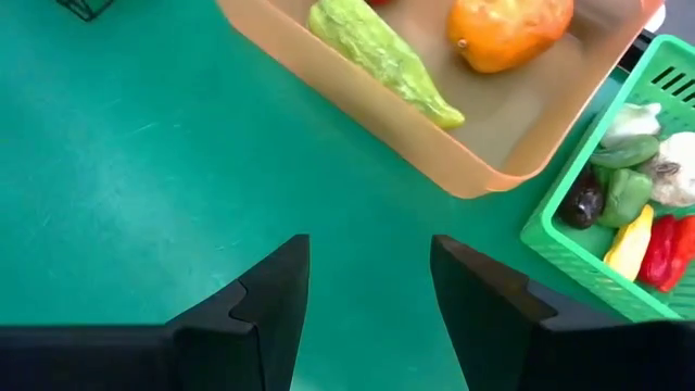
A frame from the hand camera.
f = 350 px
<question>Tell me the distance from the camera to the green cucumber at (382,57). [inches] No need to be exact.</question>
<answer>8 inches.</answer>
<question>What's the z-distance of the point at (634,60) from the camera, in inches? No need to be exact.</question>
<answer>10 inches.</answer>
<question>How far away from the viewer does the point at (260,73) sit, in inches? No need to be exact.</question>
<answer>10 inches.</answer>
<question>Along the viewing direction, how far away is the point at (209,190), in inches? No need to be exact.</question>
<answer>9 inches.</answer>
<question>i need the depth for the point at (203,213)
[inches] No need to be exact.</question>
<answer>9 inches.</answer>
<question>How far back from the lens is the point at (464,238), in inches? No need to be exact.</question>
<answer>9 inches.</answer>
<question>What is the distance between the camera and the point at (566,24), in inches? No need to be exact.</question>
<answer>9 inches.</answer>
